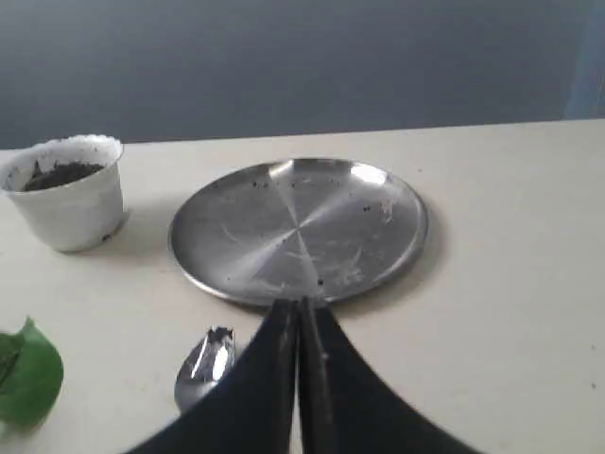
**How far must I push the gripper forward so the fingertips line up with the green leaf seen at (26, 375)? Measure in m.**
0.18

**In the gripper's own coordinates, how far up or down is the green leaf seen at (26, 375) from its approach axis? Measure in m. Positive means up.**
-0.16

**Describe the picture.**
A round metal tray sits on a pale table with a white pot, a shiny spoon-like metal object and something green and leaf-like, while dark gripper fingers reach in from the bottom.

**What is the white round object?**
It is a white pot with something dark inside.

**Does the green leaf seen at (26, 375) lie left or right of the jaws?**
left

